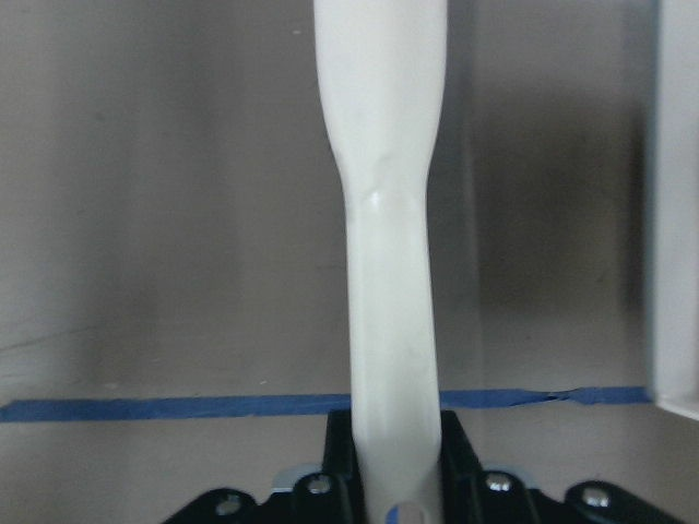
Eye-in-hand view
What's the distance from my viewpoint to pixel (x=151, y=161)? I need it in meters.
approx. 0.239 meters

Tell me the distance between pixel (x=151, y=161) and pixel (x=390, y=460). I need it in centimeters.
approx. 17.6 centimeters

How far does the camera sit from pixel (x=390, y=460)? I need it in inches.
approx. 5.6 inches

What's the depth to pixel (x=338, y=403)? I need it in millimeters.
approx. 256 millimeters

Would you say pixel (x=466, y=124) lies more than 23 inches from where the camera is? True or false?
false

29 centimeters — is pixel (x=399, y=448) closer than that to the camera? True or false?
true

